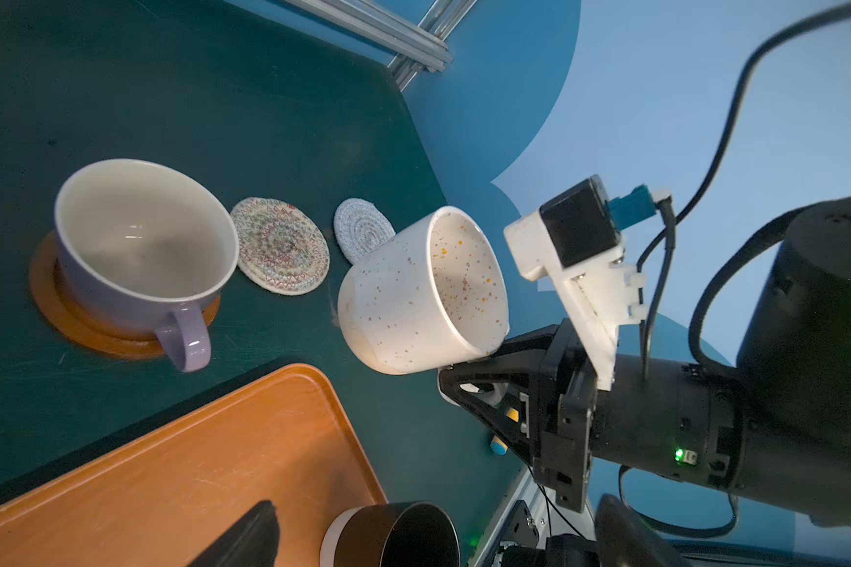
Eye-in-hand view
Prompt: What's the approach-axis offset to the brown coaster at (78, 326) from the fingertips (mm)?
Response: 141

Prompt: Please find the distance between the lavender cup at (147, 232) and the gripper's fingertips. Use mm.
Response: 299

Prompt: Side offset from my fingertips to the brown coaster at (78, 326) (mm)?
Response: 242 left

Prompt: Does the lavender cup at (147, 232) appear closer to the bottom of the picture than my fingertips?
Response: no

